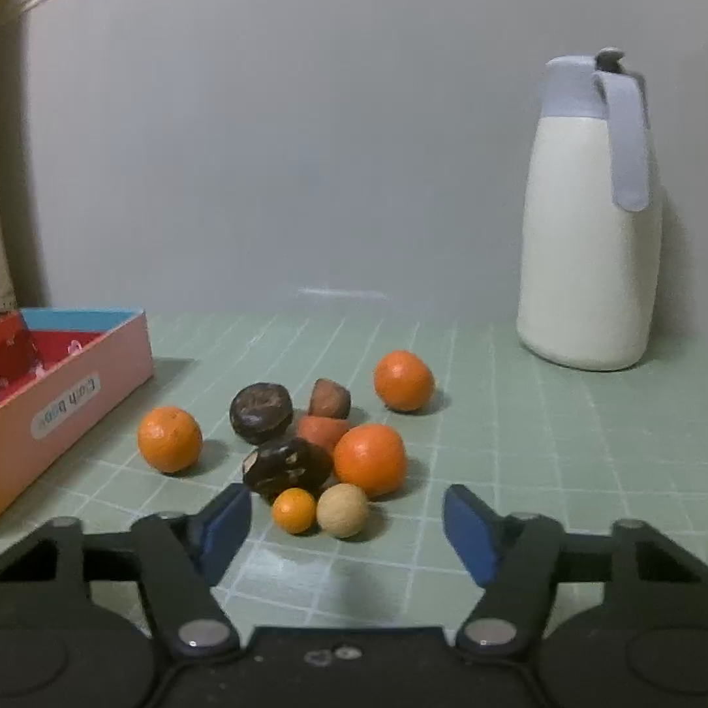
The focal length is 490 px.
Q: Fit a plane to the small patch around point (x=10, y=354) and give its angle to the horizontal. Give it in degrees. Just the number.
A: 85
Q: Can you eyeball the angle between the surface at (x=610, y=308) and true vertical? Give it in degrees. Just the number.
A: 0
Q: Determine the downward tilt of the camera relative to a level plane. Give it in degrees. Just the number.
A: 23
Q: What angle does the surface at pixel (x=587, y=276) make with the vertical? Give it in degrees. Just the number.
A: 1
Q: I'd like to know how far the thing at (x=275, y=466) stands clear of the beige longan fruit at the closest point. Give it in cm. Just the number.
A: 1.3
